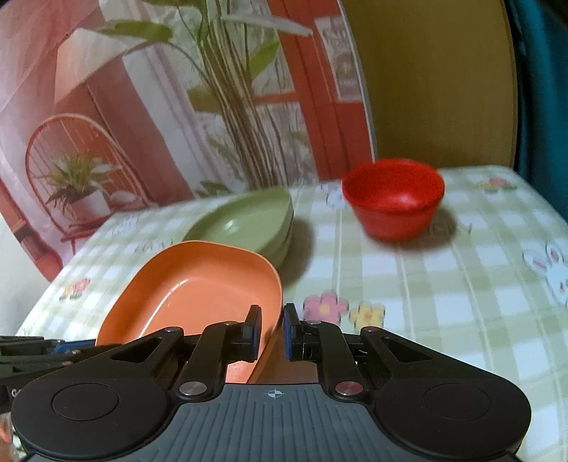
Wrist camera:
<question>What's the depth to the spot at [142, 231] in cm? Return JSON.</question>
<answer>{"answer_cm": 48}</answer>
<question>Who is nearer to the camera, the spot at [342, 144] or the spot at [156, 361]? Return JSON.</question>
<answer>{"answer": "spot at [156, 361]"}</answer>
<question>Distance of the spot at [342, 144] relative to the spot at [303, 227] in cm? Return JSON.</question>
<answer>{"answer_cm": 20}</answer>
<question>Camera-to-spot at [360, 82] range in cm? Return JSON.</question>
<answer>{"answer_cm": 35}</answer>
